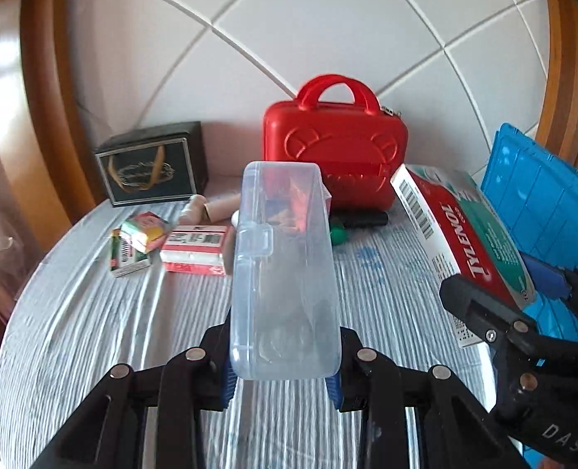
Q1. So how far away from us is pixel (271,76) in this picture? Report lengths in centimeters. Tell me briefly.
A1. Pixel (271,76) appears at a camera distance of 51.7 centimeters.

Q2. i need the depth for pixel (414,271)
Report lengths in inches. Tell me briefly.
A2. In this image, the depth of pixel (414,271) is roughly 17.2 inches.

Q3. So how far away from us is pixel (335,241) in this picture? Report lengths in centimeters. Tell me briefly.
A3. In camera coordinates, pixel (335,241) has a depth of 48.9 centimeters.

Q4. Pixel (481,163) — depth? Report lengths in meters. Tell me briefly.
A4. Pixel (481,163) is at a depth of 0.645 meters.

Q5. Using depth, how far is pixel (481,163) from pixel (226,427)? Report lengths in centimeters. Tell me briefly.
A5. The actual distance between pixel (481,163) and pixel (226,427) is close to 95.3 centimeters.

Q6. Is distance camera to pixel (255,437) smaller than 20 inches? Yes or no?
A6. yes

